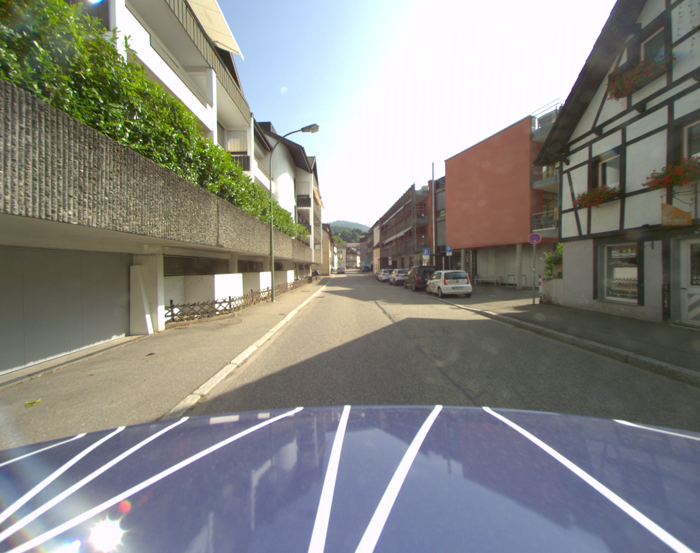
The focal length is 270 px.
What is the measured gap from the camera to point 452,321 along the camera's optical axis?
8.81 meters

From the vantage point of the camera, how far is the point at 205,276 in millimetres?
9876

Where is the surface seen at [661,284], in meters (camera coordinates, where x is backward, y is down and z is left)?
(-6.62, 0.18, -7.55)

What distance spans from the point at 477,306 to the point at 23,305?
13.2 m

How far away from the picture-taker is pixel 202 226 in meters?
6.39

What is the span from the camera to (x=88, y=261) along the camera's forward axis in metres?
5.75

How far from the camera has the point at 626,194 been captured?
24.0ft

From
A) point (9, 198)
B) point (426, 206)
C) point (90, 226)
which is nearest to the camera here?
point (9, 198)

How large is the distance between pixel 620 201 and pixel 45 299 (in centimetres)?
1344

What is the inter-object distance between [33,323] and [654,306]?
43.7ft

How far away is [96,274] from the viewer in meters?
5.93

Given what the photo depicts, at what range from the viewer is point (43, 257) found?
4901 mm

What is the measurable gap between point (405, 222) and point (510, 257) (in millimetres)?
13835

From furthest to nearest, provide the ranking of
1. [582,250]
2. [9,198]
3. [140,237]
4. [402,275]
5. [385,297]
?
1. [402,275]
2. [385,297]
3. [582,250]
4. [140,237]
5. [9,198]

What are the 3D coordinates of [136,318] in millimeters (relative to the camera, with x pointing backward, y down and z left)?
(-6715, 1041, 5329)

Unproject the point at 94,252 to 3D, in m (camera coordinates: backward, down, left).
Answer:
(-5.46, -0.50, 5.22)

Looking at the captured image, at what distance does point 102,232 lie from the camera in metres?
3.75

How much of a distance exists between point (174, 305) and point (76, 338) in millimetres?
2567

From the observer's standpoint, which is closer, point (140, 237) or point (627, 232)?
point (140, 237)

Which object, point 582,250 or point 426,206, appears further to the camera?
point 426,206

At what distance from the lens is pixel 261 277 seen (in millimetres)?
13069

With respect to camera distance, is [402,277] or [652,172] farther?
[402,277]

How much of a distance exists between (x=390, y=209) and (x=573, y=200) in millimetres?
32128
